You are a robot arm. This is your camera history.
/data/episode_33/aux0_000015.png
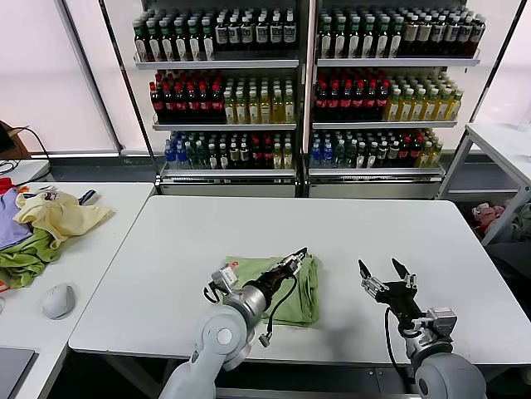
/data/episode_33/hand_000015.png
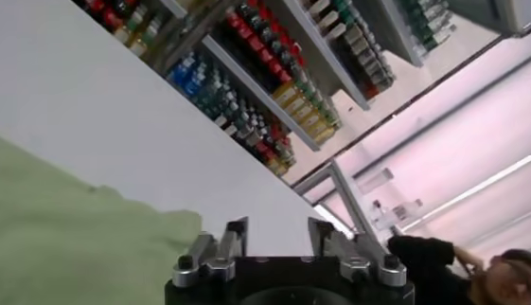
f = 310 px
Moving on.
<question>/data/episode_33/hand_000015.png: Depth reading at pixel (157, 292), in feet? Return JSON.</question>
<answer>{"estimate_ft": 1}</answer>
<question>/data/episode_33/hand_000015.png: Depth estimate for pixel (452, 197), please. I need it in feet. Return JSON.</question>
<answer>{"estimate_ft": 10}</answer>
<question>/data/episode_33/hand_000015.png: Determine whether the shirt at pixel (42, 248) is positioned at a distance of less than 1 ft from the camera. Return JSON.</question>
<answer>{"estimate": true}</answer>
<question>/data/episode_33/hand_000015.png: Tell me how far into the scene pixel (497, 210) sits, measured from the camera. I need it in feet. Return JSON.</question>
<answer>{"estimate_ft": 10}</answer>
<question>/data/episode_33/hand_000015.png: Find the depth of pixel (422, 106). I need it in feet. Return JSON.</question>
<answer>{"estimate_ft": 8}</answer>
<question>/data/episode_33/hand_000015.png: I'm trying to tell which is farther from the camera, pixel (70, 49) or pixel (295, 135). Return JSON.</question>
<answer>{"estimate": "pixel (295, 135)"}</answer>
